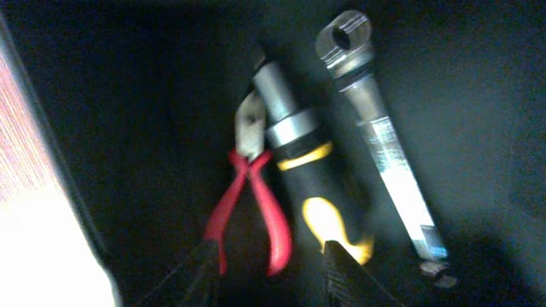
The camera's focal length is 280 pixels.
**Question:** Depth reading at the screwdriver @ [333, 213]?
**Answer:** Along the camera's viewing axis, the screwdriver @ [333, 213] is 133 mm out.

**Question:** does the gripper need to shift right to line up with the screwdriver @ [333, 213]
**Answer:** yes

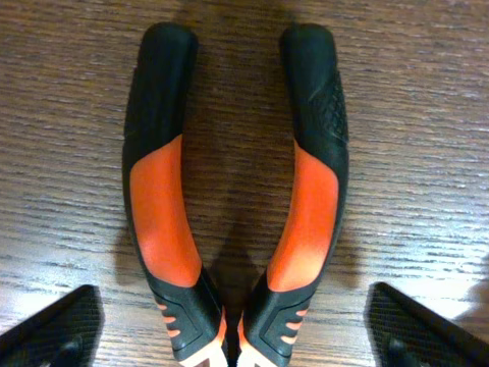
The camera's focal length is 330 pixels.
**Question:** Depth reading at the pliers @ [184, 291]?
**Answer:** Along the camera's viewing axis, the pliers @ [184, 291] is 85 mm out.

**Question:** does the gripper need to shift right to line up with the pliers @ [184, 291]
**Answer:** no

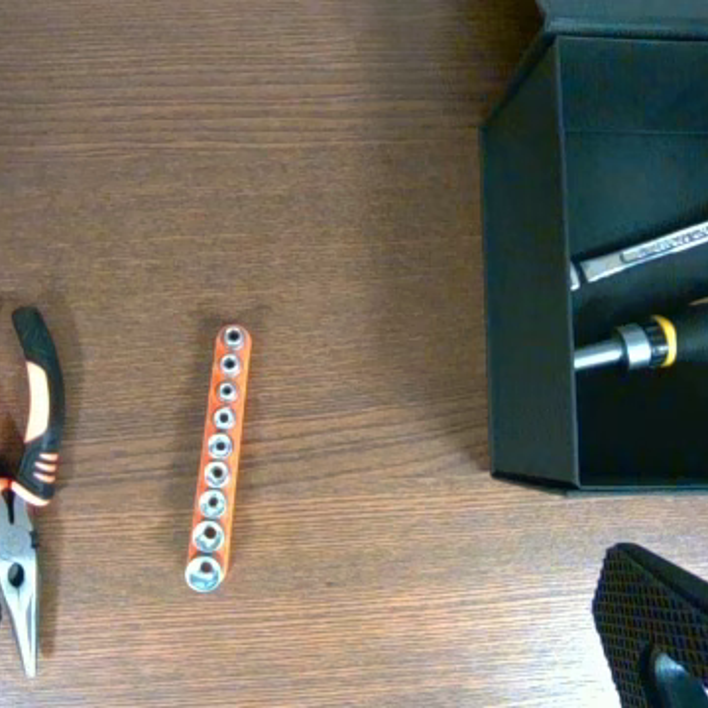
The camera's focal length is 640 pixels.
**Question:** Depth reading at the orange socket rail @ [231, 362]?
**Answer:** Along the camera's viewing axis, the orange socket rail @ [231, 362] is 300 mm out.

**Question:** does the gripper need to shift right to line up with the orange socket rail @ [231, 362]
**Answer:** no

